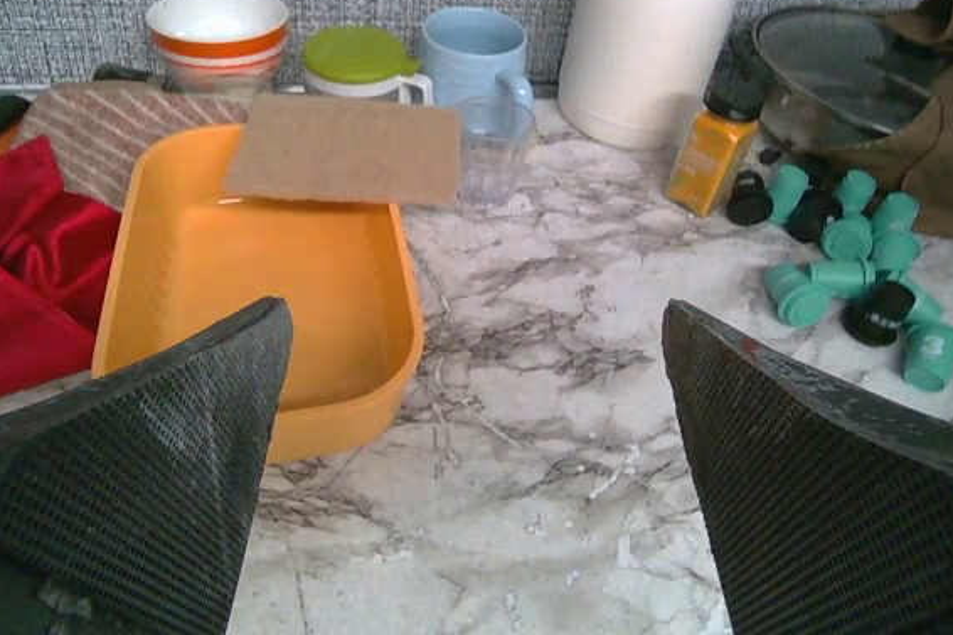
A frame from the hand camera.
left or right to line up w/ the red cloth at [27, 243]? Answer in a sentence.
The side of the gripper that the red cloth at [27, 243] is on is the left.
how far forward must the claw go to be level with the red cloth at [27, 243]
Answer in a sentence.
The gripper's remaining advance to be level with the red cloth at [27, 243] is 18.0 centimeters.
